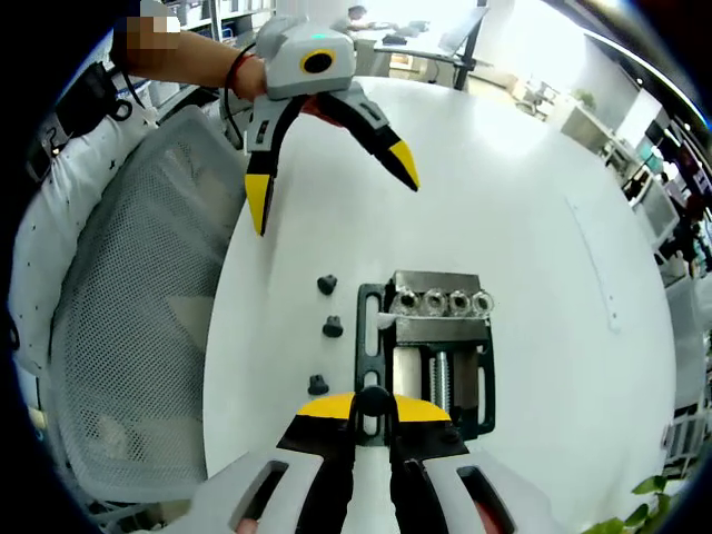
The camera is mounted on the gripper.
[request] Please compute the straight-line distance between the spot at (521,206) and the spot at (500,246). In m, please. Reply in plain English.
[reply] Straight-line distance, the spot at (521,206) to the spot at (500,246): 0.113 m.
[request] Can you see a held stopper? Reply YES or NO.
[reply] YES.
[request] Give the depth of the spot at (205,448) relative to the camera. In m, please. Answer in a sentence.
[reply] The distance between the lens and the spot at (205,448) is 0.156 m.
